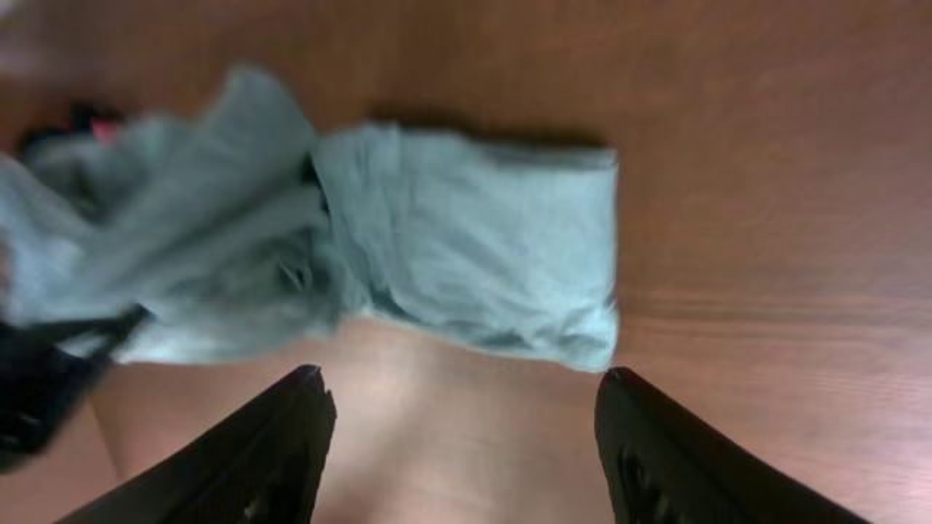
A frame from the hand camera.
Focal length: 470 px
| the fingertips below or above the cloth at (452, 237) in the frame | Below. |
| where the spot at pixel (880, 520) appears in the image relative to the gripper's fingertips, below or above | Below. |
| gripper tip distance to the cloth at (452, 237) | 9 inches. |
